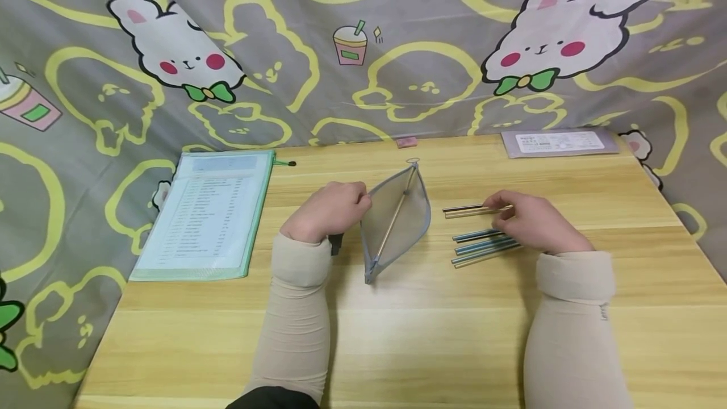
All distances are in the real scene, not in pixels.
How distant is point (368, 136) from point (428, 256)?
0.331 meters

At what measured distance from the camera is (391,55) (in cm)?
42.6

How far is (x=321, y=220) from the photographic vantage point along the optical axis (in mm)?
322

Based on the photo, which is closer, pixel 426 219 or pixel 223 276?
pixel 426 219

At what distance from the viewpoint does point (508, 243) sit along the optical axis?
1.519 feet

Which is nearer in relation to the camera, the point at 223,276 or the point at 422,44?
the point at 422,44

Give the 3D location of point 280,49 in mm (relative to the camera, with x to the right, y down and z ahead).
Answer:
(-134, -278, 425)

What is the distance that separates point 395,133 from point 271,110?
270 millimetres

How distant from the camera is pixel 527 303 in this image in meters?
0.414

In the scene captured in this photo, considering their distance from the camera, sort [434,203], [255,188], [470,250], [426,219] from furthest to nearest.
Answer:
[255,188] → [434,203] → [470,250] → [426,219]

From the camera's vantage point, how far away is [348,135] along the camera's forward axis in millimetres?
614

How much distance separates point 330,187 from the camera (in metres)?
0.374

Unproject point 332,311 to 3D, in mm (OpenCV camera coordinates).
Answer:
(-52, 197, 441)

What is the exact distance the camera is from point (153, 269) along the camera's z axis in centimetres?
50.2

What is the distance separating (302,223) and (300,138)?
366 mm

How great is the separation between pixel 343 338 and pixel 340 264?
13.1 centimetres

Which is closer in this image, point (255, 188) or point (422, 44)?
point (422, 44)

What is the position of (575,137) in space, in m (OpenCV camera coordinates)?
(0.458, -0.163, 0.570)

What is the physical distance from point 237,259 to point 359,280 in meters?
0.235

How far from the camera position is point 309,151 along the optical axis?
0.637m

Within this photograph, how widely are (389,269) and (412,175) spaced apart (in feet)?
0.634

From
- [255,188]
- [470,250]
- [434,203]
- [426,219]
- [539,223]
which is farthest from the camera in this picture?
[255,188]

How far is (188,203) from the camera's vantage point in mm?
578
